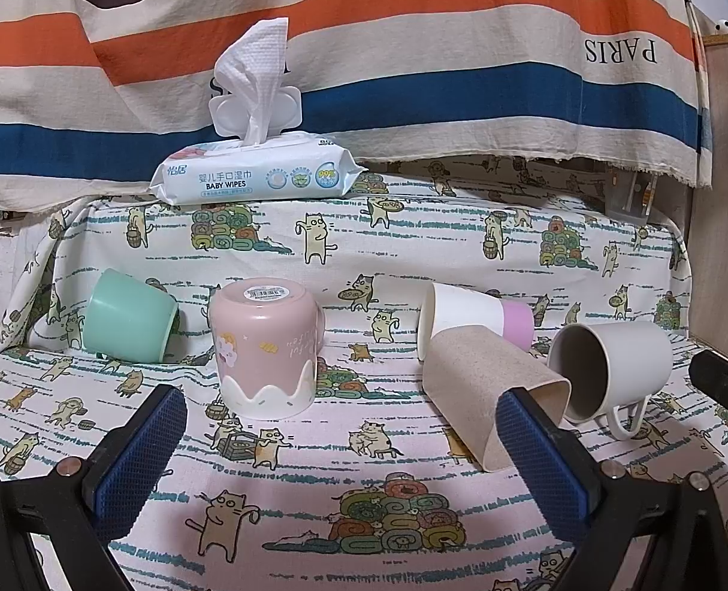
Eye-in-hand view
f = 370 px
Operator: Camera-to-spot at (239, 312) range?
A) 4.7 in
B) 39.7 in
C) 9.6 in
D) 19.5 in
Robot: C
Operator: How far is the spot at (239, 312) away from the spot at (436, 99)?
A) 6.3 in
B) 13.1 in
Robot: B
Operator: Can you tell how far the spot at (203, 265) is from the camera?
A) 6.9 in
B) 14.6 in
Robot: B
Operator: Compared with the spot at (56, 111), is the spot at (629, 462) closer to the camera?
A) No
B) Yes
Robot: B
